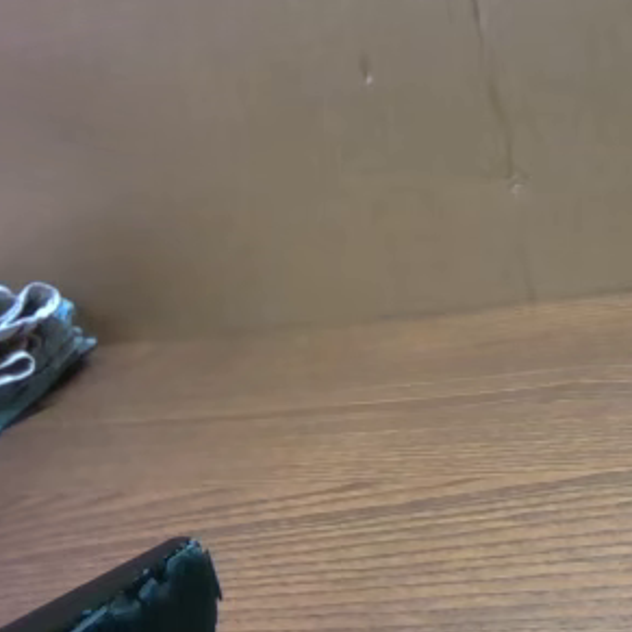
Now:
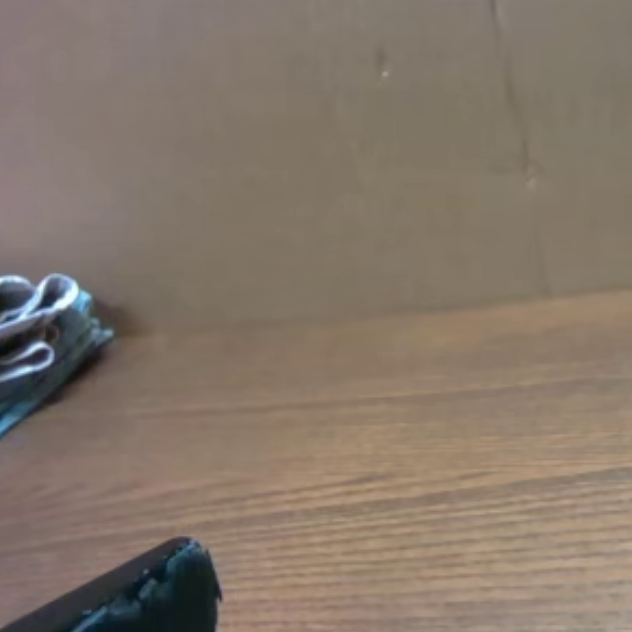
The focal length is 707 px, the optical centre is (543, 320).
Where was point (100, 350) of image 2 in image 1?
[83, 359]
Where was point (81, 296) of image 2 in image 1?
[63, 304]
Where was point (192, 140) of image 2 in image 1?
[175, 147]
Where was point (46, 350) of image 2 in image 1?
[27, 359]
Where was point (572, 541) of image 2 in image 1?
[556, 547]
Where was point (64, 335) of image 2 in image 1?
[45, 344]
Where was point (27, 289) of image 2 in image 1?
[7, 298]
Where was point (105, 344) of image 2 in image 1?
[88, 352]
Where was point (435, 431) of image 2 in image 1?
[420, 437]
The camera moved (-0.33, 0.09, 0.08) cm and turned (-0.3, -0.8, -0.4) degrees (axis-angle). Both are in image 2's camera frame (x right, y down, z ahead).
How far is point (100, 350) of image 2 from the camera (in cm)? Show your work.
In image 1: (83, 359)
Lens distortion: small
With the camera's turn undone = (83, 359) rotated by (0.3, 0.8, 0.4) degrees = (97, 352)
Shift in x = 97 − 100 = -3 px, too small to triangulate
Estimated depth ≈ 73.5 cm
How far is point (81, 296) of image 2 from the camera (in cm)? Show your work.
In image 1: (63, 304)
Lens distortion: small
With the camera's turn undone = (63, 304) rotated by (0.3, 0.8, 0.4) degrees = (77, 297)
Shift in x = 77 − 81 = -4 px, too small to triangulate
Estimated depth ≈ 68.8 cm
